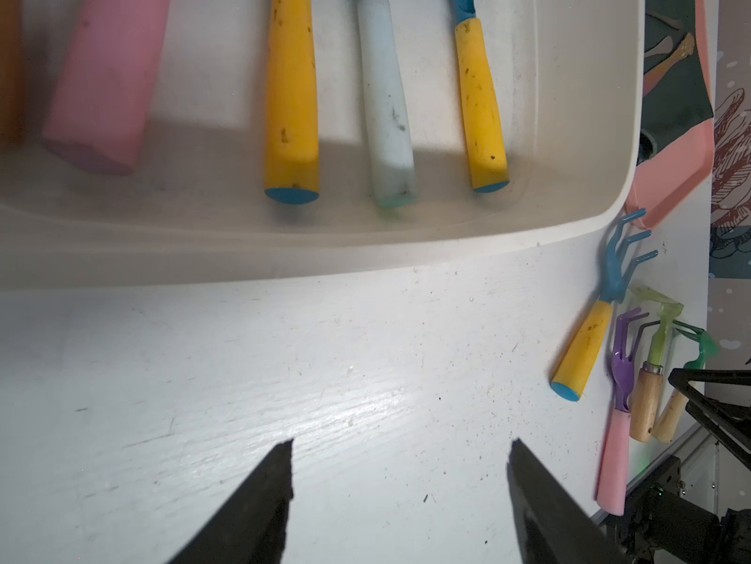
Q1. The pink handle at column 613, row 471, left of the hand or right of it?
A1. Right.

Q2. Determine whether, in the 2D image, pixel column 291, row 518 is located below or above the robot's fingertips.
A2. Below.

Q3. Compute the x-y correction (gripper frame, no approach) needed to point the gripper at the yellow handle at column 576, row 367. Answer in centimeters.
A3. 16.1 centimeters right, 11.2 centimeters down.

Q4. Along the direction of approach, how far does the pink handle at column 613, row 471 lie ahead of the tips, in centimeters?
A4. Approximately 15.6 centimeters.

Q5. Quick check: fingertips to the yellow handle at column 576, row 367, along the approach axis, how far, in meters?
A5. Approximately 0.160 meters.

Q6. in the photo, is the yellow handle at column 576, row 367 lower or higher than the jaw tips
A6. Higher.

